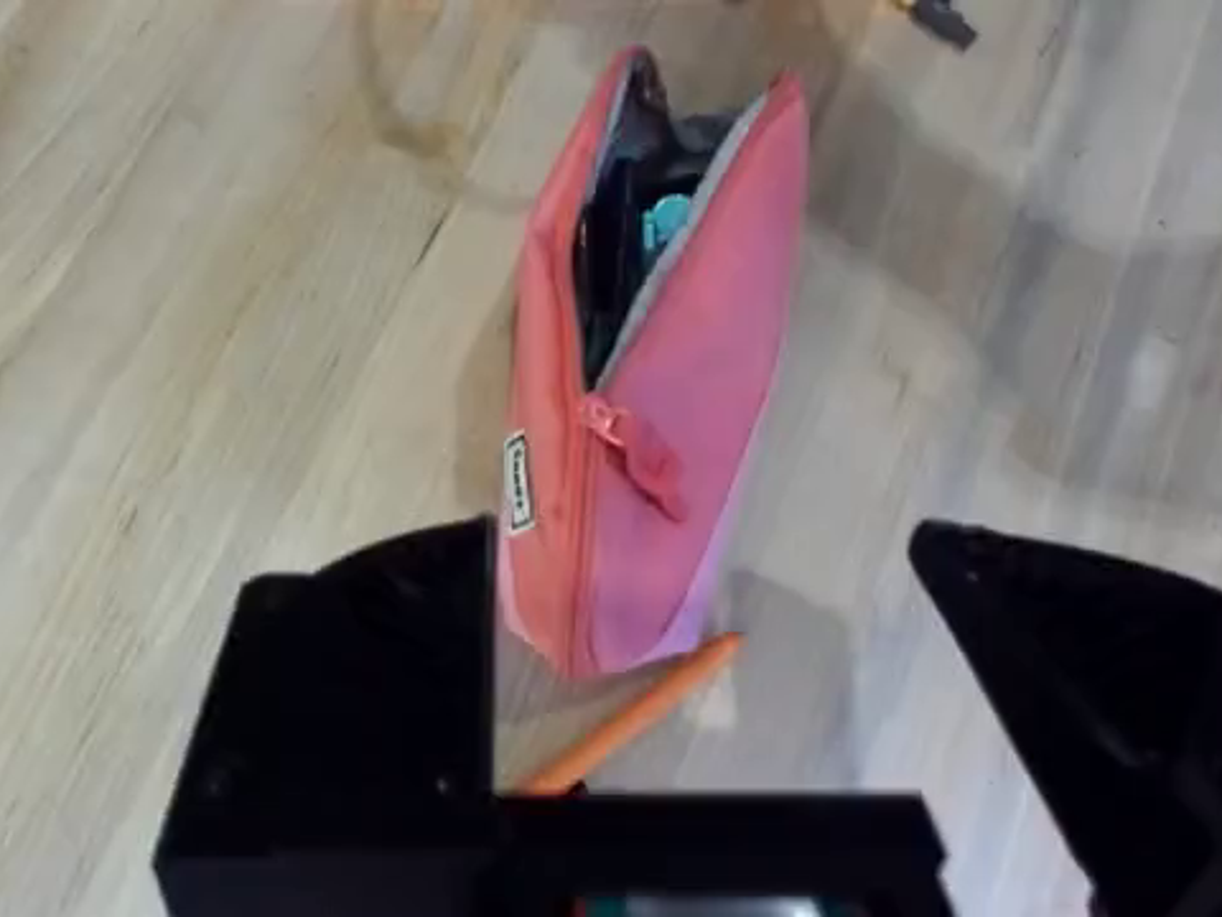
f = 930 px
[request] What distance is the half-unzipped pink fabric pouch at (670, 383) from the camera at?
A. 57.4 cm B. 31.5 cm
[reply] B.
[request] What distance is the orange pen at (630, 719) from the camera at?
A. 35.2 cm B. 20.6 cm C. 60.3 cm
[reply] A.
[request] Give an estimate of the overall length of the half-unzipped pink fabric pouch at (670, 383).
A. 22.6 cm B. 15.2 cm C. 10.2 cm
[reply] A.
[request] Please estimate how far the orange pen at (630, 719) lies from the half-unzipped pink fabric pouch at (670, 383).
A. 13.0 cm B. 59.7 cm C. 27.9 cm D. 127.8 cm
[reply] A.
